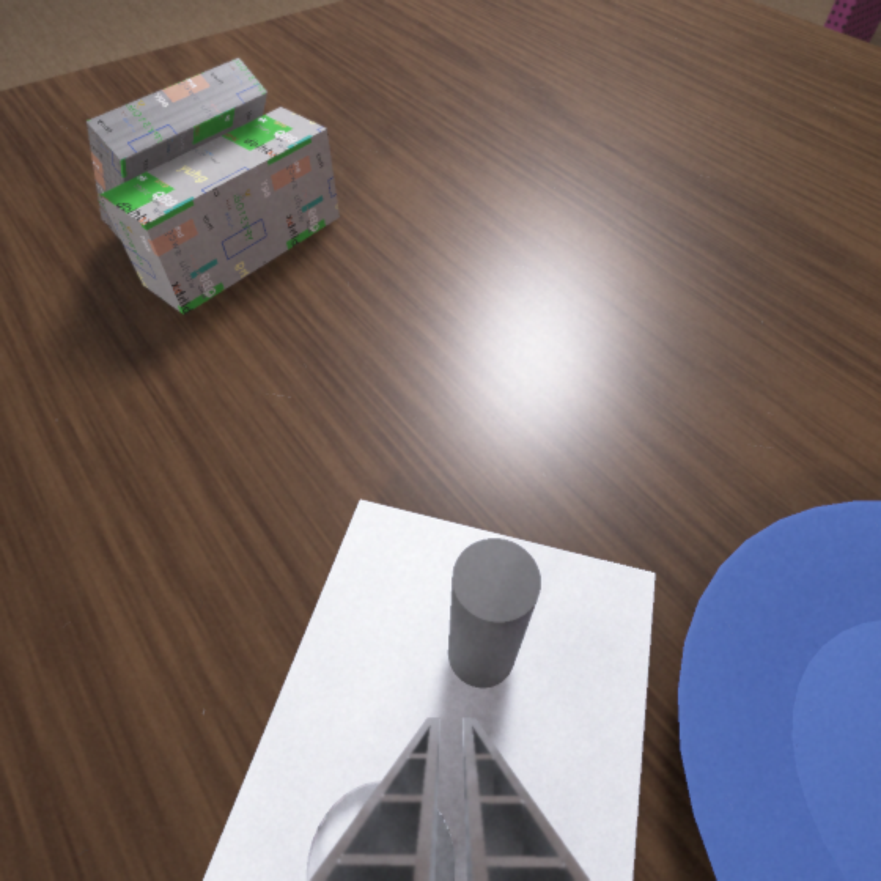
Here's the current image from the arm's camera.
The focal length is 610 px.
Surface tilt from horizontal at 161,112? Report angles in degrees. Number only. 32
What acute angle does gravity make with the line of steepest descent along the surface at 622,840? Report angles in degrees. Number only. 90
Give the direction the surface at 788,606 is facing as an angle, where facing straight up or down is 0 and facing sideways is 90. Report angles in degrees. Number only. 21
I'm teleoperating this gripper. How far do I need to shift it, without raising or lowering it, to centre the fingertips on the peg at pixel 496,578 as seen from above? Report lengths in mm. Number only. 43
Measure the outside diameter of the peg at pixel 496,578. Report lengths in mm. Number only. 24
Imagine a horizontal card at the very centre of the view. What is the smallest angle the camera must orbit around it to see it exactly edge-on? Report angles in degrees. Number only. 54
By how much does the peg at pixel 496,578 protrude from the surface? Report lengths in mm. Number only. 64
